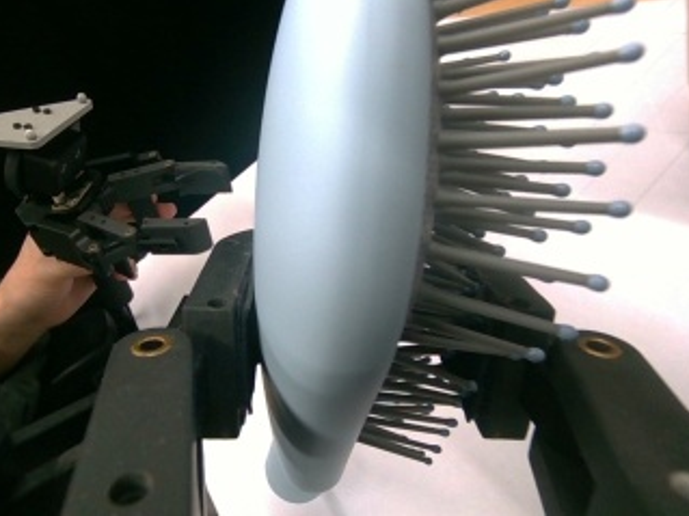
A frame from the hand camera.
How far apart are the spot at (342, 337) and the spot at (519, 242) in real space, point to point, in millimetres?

Close to 249 millimetres.

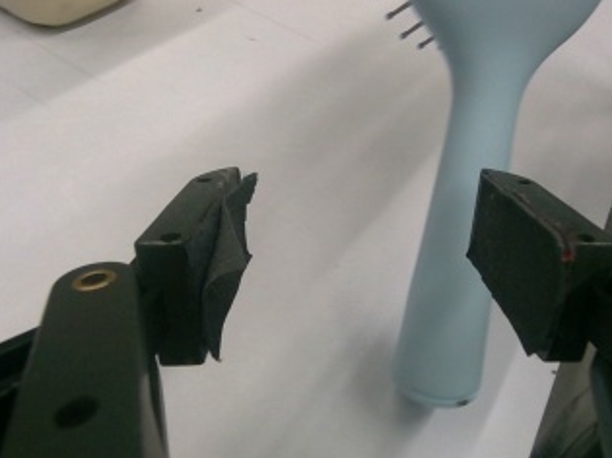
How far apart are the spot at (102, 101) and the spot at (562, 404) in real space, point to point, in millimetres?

Close to 262 millimetres.

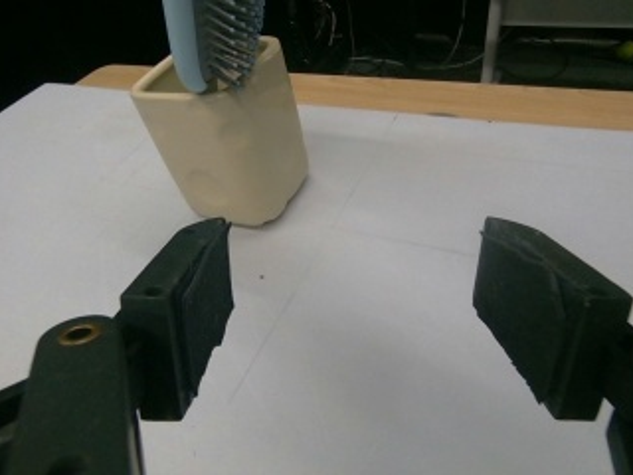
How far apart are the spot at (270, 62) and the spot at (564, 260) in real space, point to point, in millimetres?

Close to 225 millimetres.

